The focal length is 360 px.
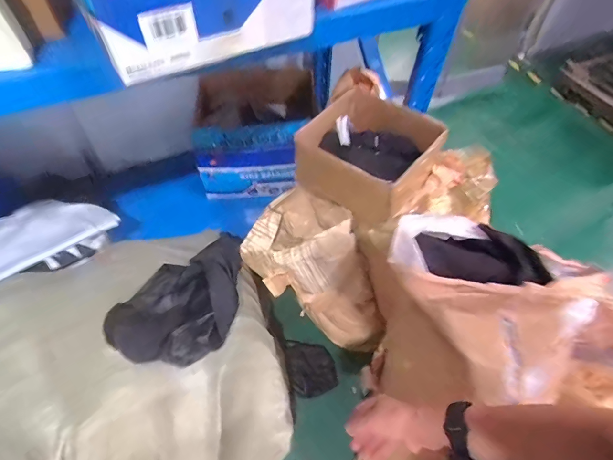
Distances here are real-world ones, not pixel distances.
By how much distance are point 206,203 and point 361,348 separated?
0.852 metres

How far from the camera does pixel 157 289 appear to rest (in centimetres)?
86.3

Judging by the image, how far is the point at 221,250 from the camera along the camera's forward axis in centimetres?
98.6

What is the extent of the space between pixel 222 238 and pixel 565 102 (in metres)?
2.083

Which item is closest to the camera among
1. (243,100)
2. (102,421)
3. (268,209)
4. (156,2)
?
(156,2)

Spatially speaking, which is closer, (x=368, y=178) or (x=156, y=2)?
(x=156, y=2)

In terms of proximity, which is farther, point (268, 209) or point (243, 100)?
point (243, 100)

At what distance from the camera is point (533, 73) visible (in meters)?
2.242

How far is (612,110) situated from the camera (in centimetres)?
180.6

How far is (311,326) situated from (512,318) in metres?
0.753

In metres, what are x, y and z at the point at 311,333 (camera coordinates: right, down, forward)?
(0.019, 0.348, 1.228)

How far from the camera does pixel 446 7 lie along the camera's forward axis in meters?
0.816

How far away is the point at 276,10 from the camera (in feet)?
1.964

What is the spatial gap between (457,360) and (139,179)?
4.302 feet

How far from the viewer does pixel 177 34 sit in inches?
21.14

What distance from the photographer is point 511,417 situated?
381 mm

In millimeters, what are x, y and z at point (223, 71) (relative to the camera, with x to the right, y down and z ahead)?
(-315, -601, 1384)

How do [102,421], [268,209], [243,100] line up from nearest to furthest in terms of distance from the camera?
1. [102,421]
2. [268,209]
3. [243,100]

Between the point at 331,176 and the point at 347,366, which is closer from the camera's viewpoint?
the point at 331,176

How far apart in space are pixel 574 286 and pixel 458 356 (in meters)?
0.203

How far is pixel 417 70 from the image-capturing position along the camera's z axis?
3.284 feet

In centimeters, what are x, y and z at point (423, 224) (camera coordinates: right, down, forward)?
(27.4, -1.2, 85.4)

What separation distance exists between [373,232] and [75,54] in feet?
2.370
